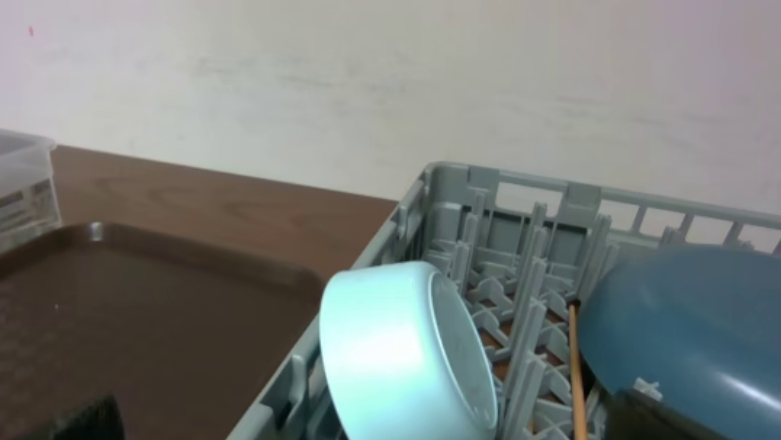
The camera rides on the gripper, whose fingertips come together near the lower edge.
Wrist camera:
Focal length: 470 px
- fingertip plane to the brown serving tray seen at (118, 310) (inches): 10
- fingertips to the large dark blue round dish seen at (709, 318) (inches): 10
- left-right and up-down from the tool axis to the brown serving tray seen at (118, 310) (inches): 8 left and 5 down
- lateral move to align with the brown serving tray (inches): 8 left
